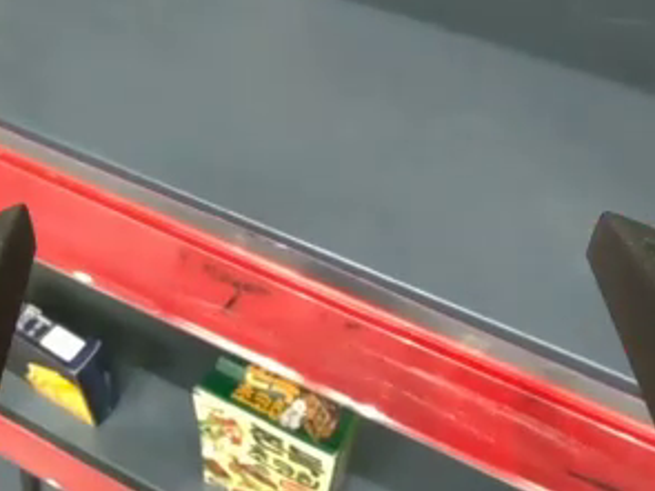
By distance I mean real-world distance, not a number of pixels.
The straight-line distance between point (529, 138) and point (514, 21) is seven centimetres.
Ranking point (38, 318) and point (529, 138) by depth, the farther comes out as point (38, 318).
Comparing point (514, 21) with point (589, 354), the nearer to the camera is point (589, 354).
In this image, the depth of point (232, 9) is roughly thirty-two centimetres.
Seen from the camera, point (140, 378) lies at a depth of sixty-five centimetres.
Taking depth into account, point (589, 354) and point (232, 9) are twenty-one centimetres apart.
